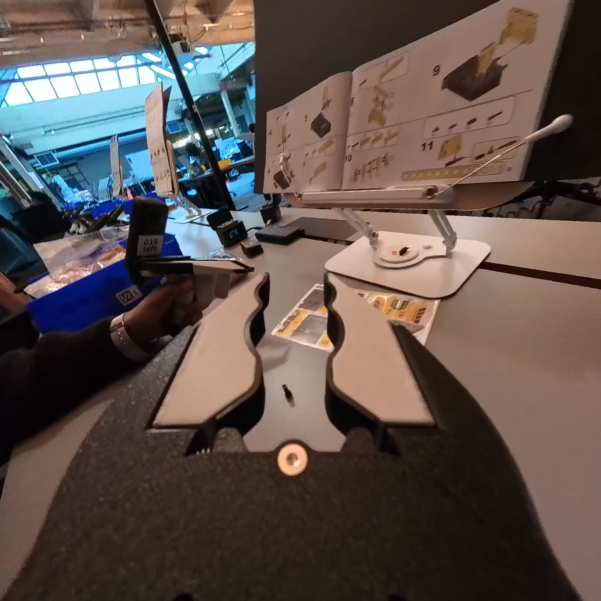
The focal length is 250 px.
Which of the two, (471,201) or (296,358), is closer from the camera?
(471,201)

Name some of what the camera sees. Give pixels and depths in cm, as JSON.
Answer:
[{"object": "white book stand", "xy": [454, 269], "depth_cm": 36.4}, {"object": "small black pin", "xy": [287, 391], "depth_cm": 26.2}, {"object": "blue bin", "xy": [81, 299], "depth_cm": 47.4}, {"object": "sticker sheet", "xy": [305, 328], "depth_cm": 34.9}, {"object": "open instruction booklet", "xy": [390, 129], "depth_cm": 27.1}]

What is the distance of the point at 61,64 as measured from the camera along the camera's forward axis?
15.101 ft

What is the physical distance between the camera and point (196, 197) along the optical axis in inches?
190.33

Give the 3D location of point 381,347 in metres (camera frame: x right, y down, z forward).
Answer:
(0.028, 0.016, 0.086)

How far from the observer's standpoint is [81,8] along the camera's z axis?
13.357 ft

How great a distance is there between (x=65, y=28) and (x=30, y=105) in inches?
66.38

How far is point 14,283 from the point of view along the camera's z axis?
1.62m

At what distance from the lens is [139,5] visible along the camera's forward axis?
435.2 cm

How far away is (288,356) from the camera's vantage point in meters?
0.31

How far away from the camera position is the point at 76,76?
15.952ft

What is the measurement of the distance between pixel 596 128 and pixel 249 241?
1.864 ft

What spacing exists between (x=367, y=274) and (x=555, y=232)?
0.28 m

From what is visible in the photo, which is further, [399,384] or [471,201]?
[471,201]

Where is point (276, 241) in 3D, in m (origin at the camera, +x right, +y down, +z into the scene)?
(-0.060, -0.149, 0.635)

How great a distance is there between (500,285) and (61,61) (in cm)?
700.4

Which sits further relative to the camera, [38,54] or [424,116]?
[38,54]

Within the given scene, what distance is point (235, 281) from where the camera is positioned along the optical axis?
0.53 meters
